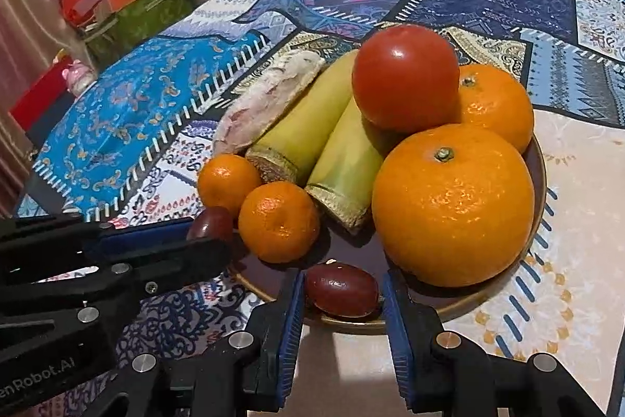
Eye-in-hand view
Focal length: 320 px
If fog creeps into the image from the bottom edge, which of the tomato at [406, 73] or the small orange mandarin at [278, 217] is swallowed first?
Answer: the small orange mandarin
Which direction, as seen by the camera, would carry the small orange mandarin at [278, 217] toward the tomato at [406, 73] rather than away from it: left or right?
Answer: right
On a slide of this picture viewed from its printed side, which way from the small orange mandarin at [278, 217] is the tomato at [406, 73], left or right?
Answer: right
